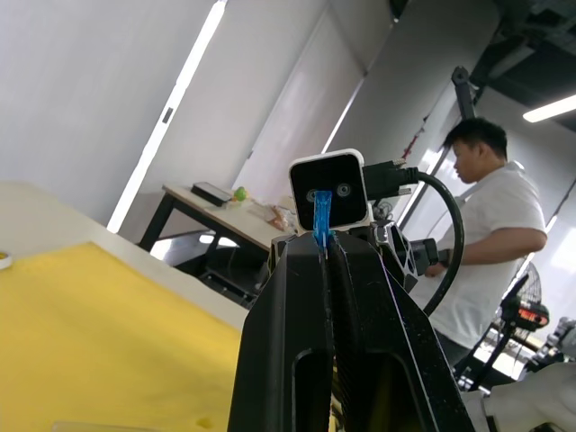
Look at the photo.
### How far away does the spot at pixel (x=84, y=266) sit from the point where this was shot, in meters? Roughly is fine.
From the lens, the spot at pixel (x=84, y=266) is about 0.54 meters away.

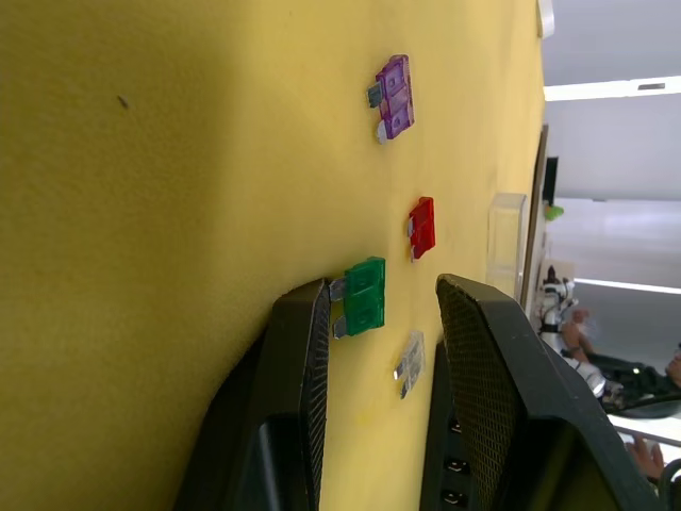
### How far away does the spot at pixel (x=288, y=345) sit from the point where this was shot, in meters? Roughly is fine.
From the lens, the spot at pixel (x=288, y=345) is about 0.07 meters away.

